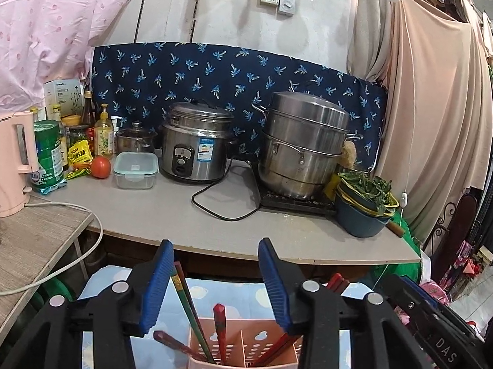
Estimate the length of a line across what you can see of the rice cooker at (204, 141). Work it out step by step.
Actual span ≈ 22.8 cm
Endpoints: (163, 140), (230, 142)
Span in pixels = √((230 - 163)² + (142 - 140)²) = 67 px
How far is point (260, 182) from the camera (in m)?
0.766
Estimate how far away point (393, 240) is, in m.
0.615
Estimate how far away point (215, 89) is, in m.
0.899
